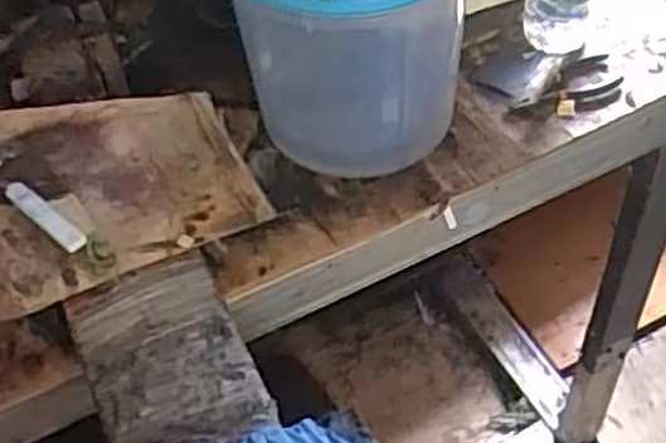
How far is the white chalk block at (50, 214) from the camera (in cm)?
61.7
